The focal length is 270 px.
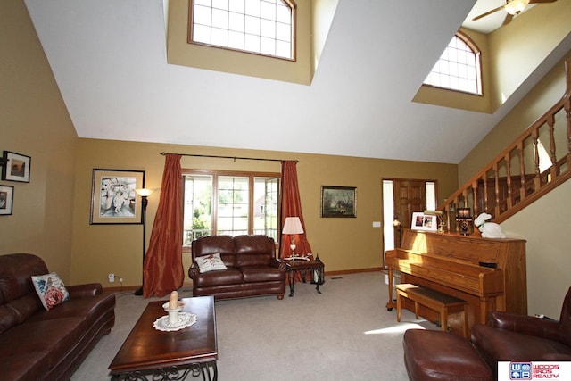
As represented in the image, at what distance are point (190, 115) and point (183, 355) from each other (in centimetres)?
366

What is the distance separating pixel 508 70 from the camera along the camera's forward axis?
209 inches

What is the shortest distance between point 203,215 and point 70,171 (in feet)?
7.20

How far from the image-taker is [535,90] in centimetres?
516

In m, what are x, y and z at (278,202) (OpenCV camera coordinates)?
(-0.14, 0.24, 5.47)

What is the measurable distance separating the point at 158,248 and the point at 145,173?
4.38 feet

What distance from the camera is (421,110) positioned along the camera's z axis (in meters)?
5.13

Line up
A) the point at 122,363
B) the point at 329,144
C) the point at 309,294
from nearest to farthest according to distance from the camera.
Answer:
the point at 122,363 → the point at 309,294 → the point at 329,144

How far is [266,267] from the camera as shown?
4.48 metres

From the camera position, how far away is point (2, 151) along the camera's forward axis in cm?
285

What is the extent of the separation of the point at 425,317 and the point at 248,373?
2.38 meters

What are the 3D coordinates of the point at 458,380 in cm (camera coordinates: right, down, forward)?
(109, 120, 170)

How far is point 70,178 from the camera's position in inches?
170

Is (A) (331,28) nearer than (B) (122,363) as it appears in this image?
No

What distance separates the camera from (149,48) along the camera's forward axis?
3.58 meters

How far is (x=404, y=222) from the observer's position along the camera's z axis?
634cm

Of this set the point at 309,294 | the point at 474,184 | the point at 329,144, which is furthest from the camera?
the point at 329,144

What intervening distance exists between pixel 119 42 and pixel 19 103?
1.35m

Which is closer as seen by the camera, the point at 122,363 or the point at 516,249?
the point at 122,363

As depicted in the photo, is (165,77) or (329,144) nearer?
(165,77)

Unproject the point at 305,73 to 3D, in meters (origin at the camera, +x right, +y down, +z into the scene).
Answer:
(0.33, -1.91, 4.41)

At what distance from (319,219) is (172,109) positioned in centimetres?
347

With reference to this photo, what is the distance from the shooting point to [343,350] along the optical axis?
106 inches
